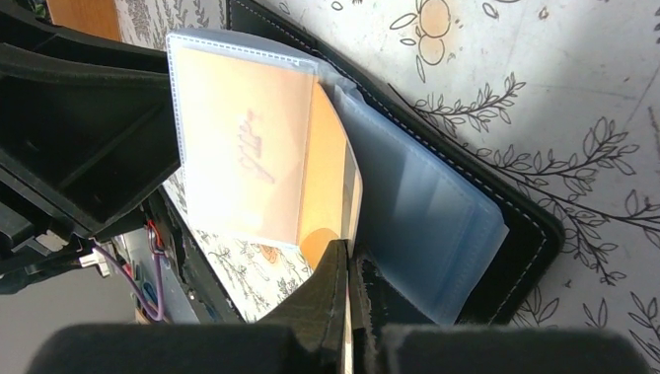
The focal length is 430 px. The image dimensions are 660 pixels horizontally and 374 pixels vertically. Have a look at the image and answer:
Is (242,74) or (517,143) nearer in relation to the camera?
(517,143)

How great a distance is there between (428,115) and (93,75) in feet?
0.39

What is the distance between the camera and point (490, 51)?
0.315ft

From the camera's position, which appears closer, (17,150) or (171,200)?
(17,150)

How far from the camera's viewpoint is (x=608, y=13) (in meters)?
0.07

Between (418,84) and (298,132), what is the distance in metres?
0.05

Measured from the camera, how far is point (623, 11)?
72mm

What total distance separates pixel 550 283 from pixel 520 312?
0.01 meters

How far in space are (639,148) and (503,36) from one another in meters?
0.04

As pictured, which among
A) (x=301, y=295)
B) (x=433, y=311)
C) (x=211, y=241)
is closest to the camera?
(x=301, y=295)

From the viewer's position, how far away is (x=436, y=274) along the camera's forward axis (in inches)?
4.66

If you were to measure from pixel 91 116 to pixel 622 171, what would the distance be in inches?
6.68

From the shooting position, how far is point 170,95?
6.77 inches

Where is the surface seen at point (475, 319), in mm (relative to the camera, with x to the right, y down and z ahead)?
(40, 36, 113)

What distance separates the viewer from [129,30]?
36.2cm

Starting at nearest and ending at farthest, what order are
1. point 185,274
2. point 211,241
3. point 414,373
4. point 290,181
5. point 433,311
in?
point 414,373 → point 433,311 → point 290,181 → point 211,241 → point 185,274

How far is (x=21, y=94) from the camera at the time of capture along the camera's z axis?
0.15m

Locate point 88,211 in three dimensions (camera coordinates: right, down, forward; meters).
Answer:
(-0.094, 0.010, 0.170)

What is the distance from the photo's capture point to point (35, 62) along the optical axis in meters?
0.15

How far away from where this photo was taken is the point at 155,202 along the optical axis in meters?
0.45

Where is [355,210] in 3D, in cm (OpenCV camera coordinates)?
(0.8, 0.7, 13.0)

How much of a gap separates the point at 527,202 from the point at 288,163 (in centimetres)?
9.2

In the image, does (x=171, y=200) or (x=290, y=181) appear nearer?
(x=290, y=181)
